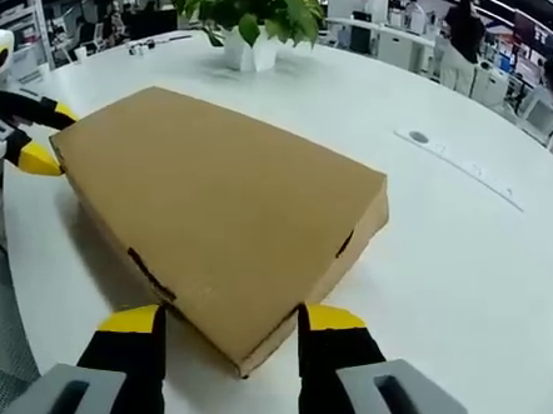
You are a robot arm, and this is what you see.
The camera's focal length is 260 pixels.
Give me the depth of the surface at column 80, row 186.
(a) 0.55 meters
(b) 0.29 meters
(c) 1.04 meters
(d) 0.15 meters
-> (d) 0.15 meters
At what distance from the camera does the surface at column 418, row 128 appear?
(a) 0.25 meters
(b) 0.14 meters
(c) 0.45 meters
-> (c) 0.45 meters
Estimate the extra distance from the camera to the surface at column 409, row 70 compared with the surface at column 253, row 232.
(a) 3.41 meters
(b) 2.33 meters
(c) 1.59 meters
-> (b) 2.33 meters
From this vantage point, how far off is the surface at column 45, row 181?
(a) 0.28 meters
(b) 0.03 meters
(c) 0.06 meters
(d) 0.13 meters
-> (a) 0.28 meters
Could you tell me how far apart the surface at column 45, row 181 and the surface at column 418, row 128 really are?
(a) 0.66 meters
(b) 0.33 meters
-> (a) 0.66 meters
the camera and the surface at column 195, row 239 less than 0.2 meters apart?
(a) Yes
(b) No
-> (a) Yes
